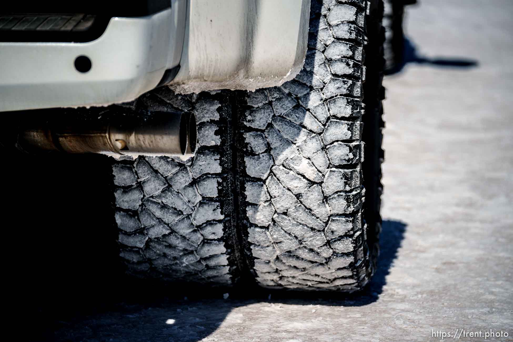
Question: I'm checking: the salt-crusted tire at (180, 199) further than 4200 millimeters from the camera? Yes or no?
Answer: No

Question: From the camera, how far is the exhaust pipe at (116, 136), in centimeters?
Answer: Approx. 145.4 centimeters

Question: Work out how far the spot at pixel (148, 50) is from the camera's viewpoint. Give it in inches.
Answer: Approx. 50.4 inches

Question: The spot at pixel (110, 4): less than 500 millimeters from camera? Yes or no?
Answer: No

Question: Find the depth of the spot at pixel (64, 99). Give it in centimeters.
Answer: Approx. 129.2 centimeters

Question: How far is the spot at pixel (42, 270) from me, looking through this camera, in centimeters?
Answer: Approx. 193.4 centimeters

